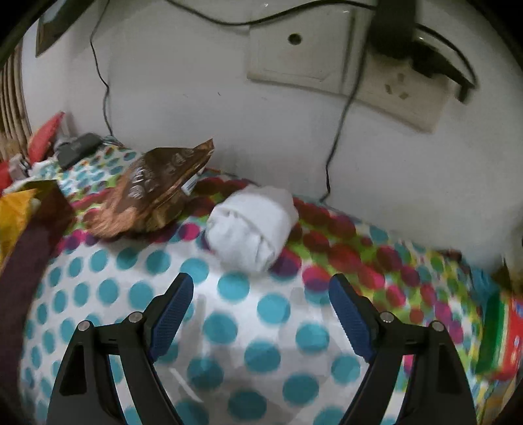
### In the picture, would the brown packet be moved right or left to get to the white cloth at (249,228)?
right

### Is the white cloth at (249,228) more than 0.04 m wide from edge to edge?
yes

